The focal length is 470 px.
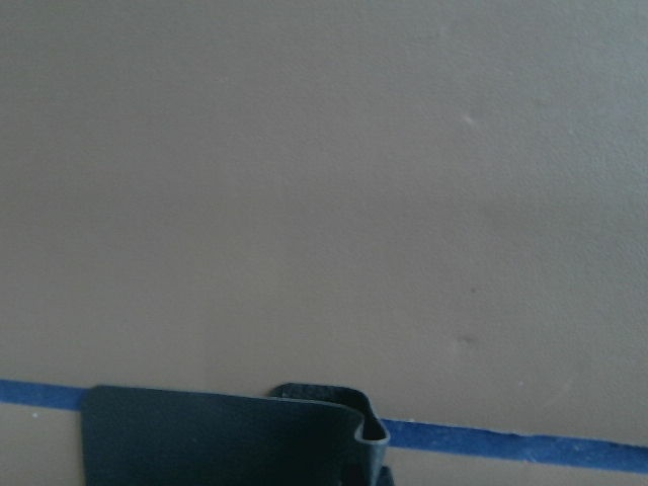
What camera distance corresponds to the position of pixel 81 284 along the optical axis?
182 mm

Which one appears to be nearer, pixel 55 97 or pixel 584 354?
pixel 584 354

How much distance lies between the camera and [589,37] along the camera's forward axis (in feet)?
0.479

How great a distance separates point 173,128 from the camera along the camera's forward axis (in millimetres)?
172

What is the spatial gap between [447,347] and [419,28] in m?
0.107

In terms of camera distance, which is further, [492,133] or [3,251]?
[3,251]

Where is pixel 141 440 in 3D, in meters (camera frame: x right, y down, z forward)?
(-0.070, 0.076, 0.177)

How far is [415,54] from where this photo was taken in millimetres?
155

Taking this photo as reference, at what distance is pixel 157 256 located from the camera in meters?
0.176

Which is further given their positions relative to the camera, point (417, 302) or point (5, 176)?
point (5, 176)

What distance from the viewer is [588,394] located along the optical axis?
0.153m

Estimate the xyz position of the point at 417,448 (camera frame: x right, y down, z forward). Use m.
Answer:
(0.032, 0.072, 0.164)

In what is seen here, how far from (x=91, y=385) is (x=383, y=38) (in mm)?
169

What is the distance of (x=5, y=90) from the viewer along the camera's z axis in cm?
18.3

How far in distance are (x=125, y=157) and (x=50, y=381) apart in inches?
3.75

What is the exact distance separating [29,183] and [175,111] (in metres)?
0.067

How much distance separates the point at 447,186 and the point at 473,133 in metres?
0.019

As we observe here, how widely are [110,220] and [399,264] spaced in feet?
0.361

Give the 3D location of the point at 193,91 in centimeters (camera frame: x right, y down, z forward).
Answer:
(-4.8, -5.4, 17.0)

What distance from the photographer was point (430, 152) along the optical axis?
157 millimetres

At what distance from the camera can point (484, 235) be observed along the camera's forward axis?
15.6 cm
